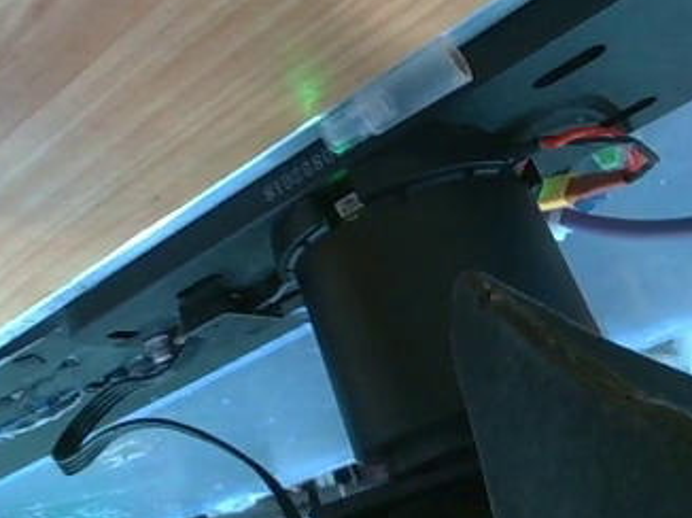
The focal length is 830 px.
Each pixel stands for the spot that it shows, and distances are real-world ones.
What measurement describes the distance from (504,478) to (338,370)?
6.0 cm

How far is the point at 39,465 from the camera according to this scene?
404mm

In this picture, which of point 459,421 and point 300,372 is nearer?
point 459,421

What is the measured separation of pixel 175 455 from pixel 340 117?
1.152 feet

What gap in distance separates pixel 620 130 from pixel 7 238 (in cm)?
15.3

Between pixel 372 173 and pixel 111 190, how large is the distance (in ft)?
0.193

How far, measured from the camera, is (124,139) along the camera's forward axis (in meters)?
0.161

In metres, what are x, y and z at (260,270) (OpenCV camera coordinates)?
(-0.025, 0.003, 0.239)

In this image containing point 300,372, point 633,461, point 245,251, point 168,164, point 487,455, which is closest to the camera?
point 633,461

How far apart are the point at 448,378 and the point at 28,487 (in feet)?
1.138

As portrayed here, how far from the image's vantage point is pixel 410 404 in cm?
17.9

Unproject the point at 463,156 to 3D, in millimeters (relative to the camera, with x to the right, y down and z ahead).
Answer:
(27, -24, 200)

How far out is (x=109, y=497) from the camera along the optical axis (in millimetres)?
571

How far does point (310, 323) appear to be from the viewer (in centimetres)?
19.0

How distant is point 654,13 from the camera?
7.24 inches

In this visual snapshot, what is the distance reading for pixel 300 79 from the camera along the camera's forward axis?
0.164 metres

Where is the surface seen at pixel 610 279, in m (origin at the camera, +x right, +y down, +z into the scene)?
(0.123, 0.008, 0.415)

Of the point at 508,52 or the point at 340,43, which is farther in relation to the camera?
the point at 508,52

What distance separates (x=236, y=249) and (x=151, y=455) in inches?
11.14

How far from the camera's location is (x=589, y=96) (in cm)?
21.2

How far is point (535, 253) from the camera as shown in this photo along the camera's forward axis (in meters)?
0.197

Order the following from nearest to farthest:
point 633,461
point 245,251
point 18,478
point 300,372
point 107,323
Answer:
1. point 633,461
2. point 245,251
3. point 107,323
4. point 300,372
5. point 18,478
